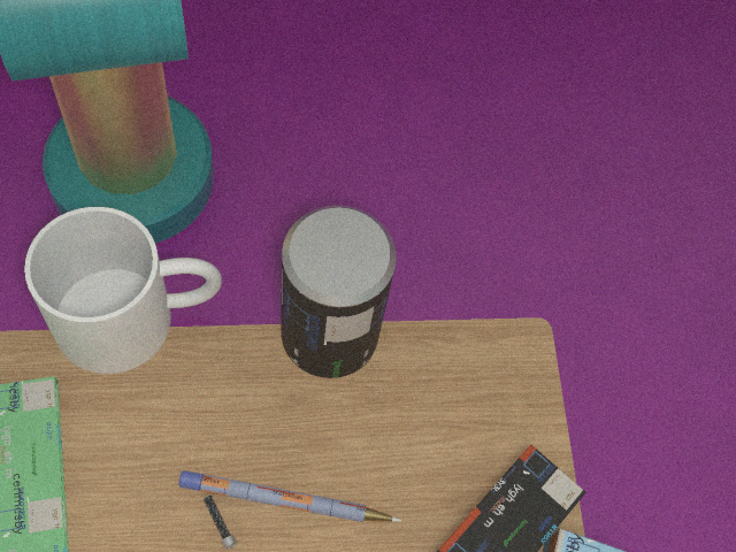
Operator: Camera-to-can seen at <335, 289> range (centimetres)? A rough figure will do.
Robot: 56
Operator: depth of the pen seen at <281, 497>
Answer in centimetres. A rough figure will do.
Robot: 61
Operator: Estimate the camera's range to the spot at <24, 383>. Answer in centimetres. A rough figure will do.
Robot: 63
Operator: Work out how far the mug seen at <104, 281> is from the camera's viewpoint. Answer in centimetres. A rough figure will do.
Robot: 68
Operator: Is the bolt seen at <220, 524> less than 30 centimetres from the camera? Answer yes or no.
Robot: no
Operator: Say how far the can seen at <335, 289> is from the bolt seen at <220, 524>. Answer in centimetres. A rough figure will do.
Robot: 17
